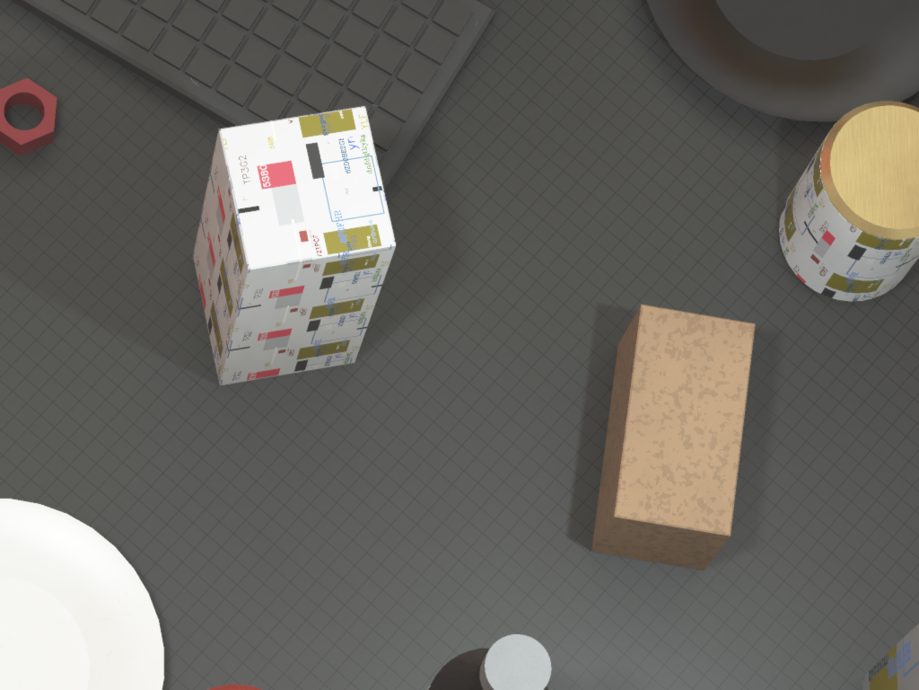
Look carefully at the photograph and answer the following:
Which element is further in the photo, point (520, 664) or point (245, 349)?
point (245, 349)

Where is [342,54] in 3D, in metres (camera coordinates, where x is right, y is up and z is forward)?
(-0.061, 0.152, 2.057)

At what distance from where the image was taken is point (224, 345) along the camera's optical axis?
6.443 feet

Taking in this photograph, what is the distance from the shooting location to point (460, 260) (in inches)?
80.69

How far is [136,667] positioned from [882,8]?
544 mm

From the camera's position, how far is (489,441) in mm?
2022

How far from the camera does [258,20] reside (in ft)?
6.76

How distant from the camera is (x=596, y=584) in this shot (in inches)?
79.01

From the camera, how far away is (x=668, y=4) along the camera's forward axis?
2.09m

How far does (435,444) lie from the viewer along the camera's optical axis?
201.8 centimetres

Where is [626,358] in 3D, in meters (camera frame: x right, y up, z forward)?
(0.085, -0.007, 2.001)

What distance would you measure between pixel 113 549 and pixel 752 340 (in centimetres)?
33.7

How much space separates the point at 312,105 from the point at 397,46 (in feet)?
0.18

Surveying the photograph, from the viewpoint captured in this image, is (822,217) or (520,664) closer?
(520,664)

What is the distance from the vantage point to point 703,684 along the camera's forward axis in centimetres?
199.8

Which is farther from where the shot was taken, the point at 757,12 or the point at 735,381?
the point at 757,12

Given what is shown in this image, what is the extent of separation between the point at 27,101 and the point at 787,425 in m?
0.43
